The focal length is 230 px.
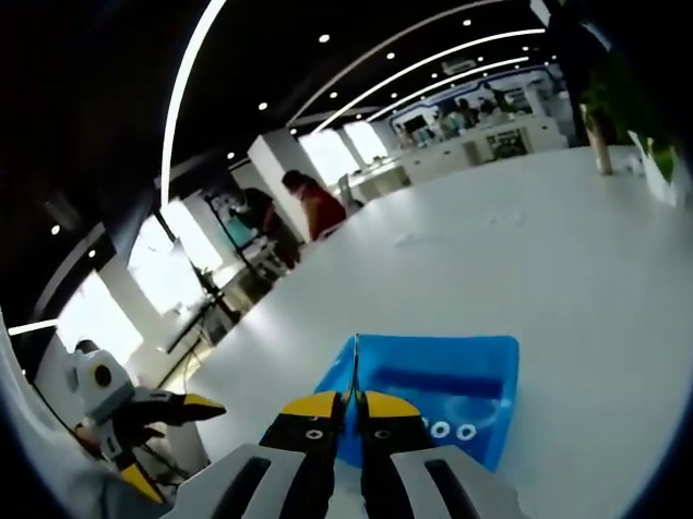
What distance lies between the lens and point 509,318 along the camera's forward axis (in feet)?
0.655

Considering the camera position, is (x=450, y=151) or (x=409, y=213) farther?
(x=450, y=151)

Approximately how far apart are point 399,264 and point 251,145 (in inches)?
173.15

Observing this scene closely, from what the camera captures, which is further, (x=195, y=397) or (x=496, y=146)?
(x=496, y=146)

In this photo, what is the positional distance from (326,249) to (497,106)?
16.695 ft

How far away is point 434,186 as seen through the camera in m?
0.837

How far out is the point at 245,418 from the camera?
271mm

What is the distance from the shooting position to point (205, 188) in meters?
1.599

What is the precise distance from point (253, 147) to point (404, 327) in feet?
14.570

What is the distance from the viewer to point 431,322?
268mm

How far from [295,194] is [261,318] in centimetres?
146.3

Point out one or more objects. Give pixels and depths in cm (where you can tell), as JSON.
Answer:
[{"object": "container", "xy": [433, 379], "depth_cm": 19.0}, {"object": "tweezers", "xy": [356, 370]}]

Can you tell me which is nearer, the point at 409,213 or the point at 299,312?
the point at 299,312

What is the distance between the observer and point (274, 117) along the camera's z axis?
132.91 inches

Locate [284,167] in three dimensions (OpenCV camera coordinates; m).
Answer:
(-1.072, -1.615, 3.693)

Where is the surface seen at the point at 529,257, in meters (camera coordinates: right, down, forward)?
(0.258, -0.009, 0.251)

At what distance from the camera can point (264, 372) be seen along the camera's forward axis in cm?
36.0

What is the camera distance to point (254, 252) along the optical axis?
224.0 cm
